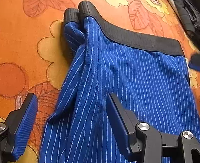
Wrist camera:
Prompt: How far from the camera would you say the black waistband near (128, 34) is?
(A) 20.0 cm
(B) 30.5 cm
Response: A

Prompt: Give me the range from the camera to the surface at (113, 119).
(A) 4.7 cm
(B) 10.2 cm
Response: B

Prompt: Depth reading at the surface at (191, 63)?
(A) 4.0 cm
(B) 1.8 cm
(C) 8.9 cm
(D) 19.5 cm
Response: D

